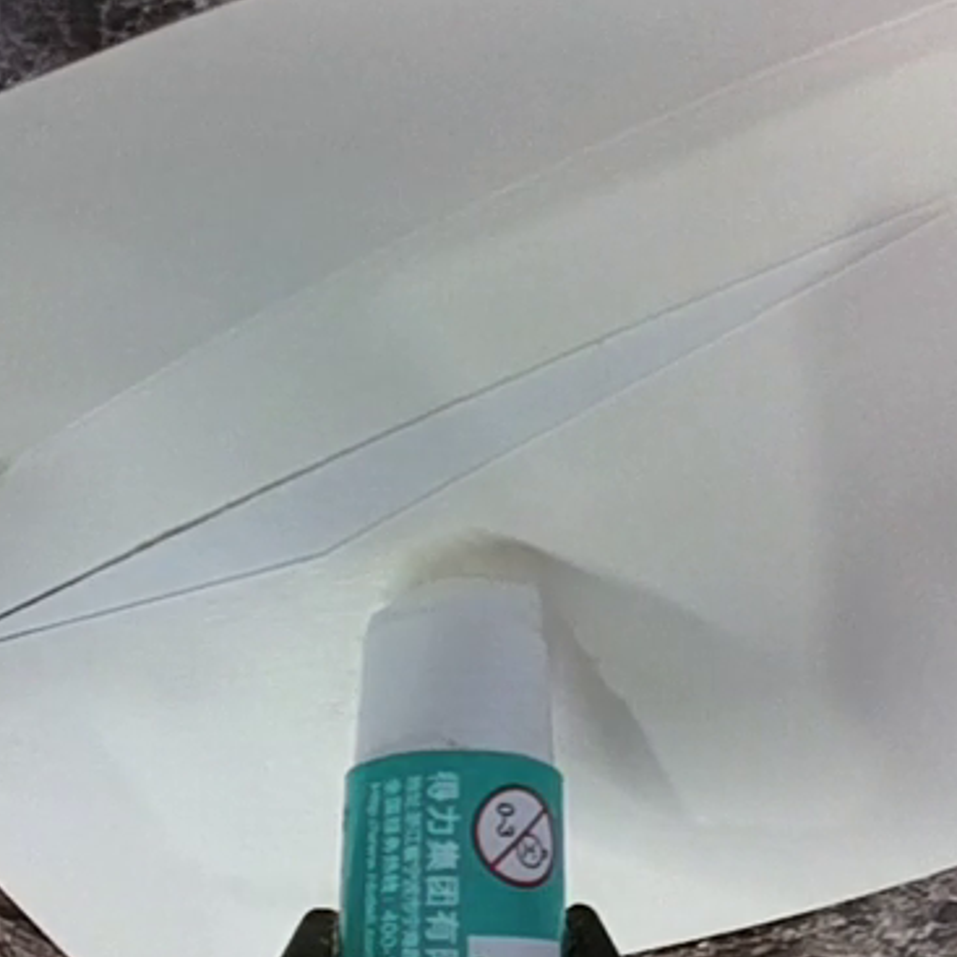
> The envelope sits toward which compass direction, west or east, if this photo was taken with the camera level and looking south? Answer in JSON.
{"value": "west"}
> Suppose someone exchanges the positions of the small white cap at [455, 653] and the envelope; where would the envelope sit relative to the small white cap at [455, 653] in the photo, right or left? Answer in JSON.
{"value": "left"}
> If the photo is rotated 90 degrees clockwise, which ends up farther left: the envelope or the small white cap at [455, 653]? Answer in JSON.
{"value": "the small white cap"}
